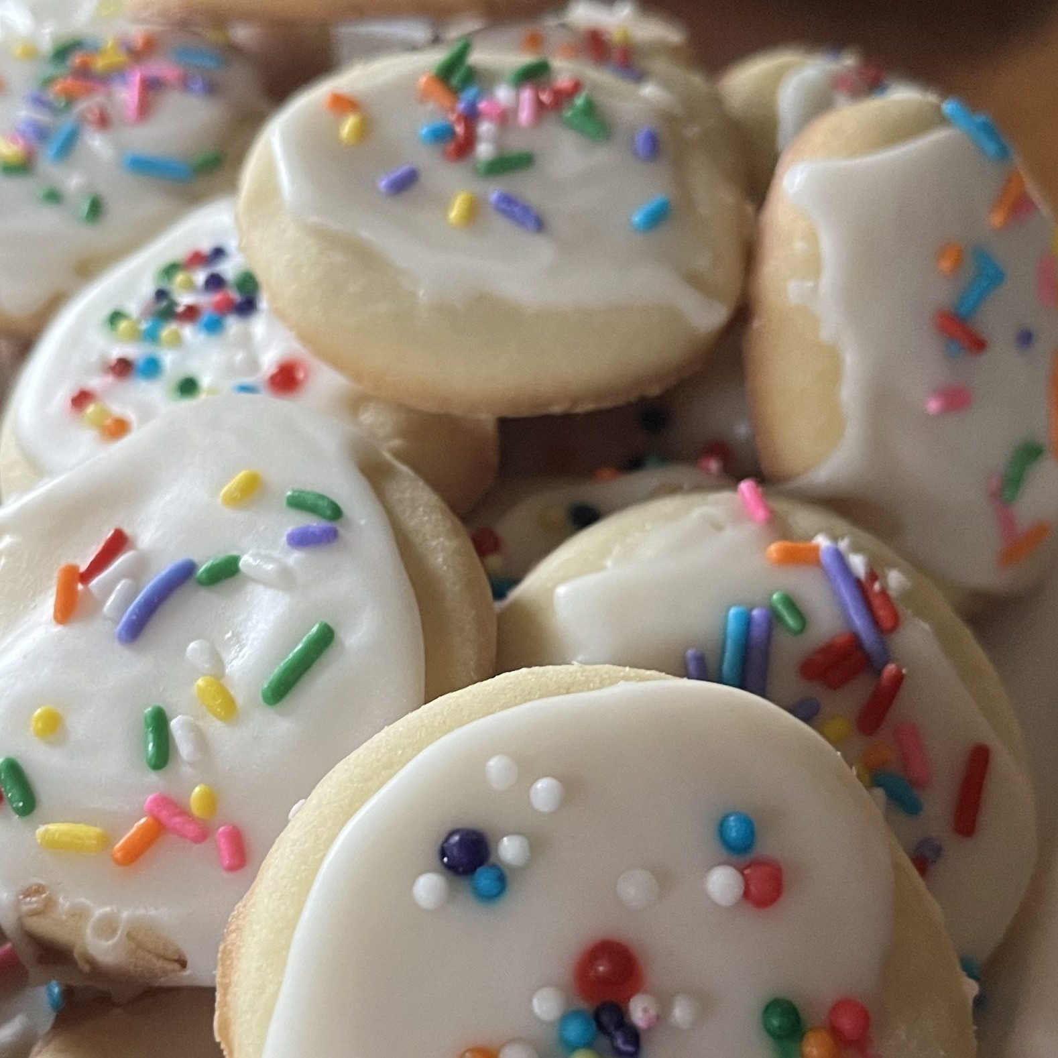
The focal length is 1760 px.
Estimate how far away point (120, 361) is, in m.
0.196
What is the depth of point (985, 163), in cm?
18.9
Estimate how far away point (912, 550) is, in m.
0.186
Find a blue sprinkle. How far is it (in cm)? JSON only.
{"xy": [153, 599], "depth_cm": 16.1}
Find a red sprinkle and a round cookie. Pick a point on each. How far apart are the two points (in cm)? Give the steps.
Red sprinkle: pixel (971, 792), depth ≈ 16.5 cm
Round cookie: pixel (808, 668), depth ≈ 16.3 cm
Offset across the image ≈ 1.9 cm
Depth offset = 16.5 − 16.3 = 0.2 cm
Straight-line distance = √(offset across the image² + depth offset²) = √(1.9² + 0.2²) = 1.9 cm
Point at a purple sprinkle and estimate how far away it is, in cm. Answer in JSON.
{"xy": [854, 604], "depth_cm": 16.6}
